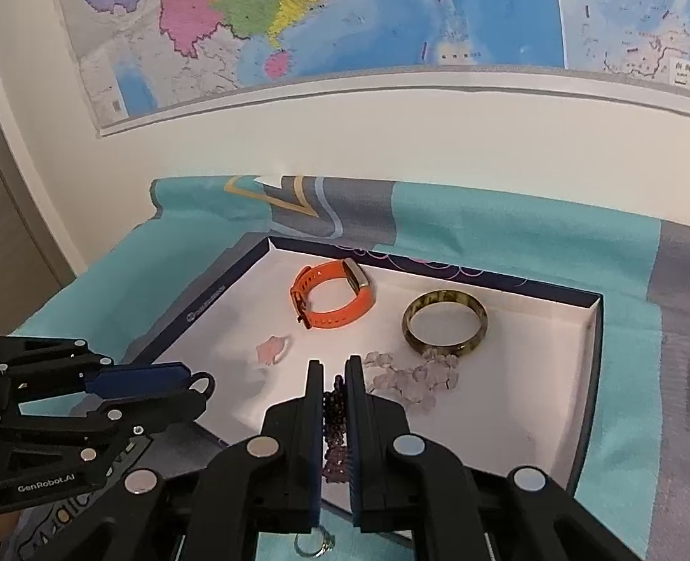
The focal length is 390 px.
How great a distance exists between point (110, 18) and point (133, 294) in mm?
442

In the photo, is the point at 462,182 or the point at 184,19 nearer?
the point at 462,182

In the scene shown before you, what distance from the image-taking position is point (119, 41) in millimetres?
447

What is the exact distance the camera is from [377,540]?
6.69 inches

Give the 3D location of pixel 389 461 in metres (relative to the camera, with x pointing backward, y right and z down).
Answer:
(-0.073, 0.009, 0.037)

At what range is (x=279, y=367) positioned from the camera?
279 mm

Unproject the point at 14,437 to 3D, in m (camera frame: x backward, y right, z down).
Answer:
(-0.114, -0.143, 0.069)

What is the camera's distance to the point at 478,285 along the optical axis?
277 millimetres

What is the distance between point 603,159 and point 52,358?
0.41 m

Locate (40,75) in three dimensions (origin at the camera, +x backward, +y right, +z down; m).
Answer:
(-0.642, -0.746, -0.507)

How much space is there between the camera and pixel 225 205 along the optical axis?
51.0cm

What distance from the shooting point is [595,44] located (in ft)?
0.67

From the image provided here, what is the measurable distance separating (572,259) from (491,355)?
0.13 m

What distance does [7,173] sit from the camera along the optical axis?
95.0 centimetres

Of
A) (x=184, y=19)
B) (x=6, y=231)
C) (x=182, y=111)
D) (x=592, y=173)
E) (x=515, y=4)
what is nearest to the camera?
(x=515, y=4)

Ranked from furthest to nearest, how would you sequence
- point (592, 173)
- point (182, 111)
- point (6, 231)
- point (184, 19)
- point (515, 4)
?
point (6, 231) > point (182, 111) > point (184, 19) > point (592, 173) > point (515, 4)

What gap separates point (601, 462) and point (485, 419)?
3.10 inches

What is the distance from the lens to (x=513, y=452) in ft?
0.63

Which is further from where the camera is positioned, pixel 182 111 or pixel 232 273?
pixel 182 111

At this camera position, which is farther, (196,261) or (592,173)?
(196,261)

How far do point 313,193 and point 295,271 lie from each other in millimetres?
105

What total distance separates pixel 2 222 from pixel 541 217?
1539 mm

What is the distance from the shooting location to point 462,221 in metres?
0.34
